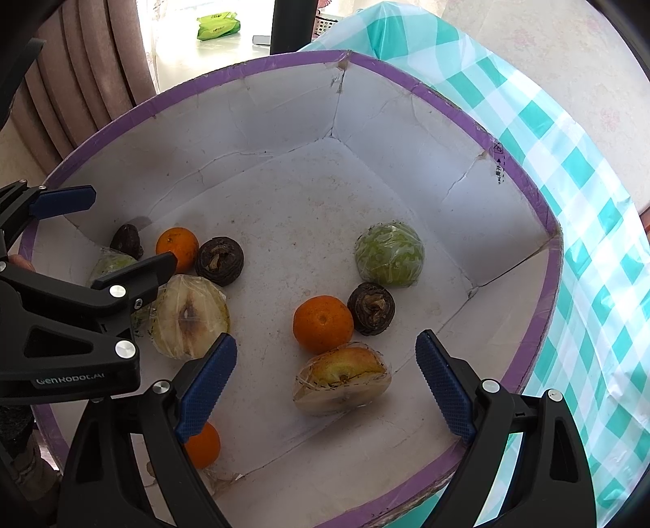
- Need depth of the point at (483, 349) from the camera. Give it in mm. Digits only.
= 114
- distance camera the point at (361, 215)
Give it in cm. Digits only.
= 23.4
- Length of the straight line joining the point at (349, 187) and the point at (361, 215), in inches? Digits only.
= 1.4
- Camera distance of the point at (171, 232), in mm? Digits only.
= 169
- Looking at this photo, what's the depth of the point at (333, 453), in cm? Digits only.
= 11.5
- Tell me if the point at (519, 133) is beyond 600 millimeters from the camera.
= No.
